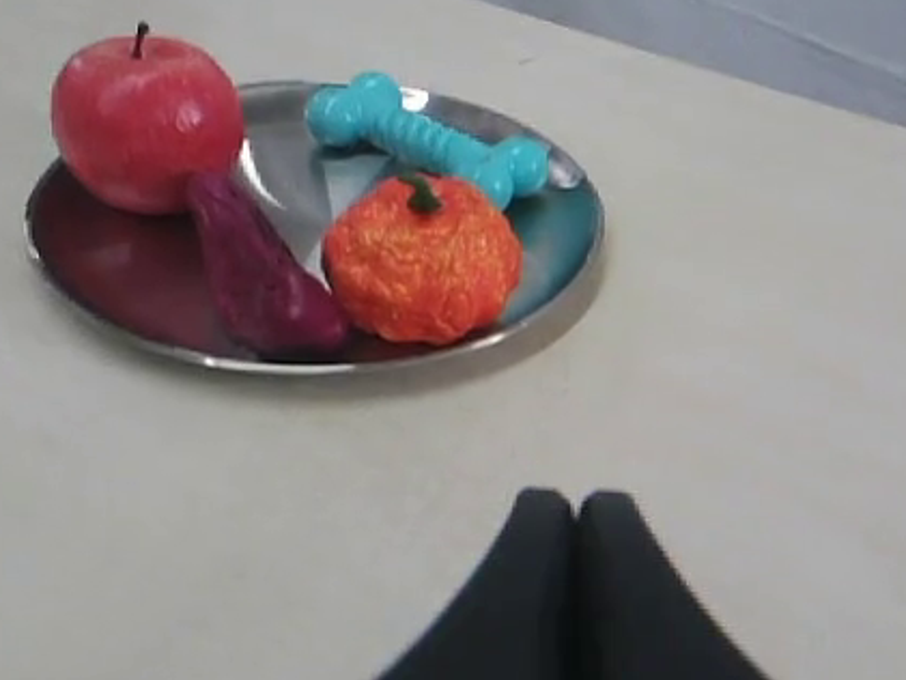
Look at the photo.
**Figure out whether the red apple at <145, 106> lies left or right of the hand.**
left

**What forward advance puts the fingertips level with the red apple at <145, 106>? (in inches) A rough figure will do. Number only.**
14

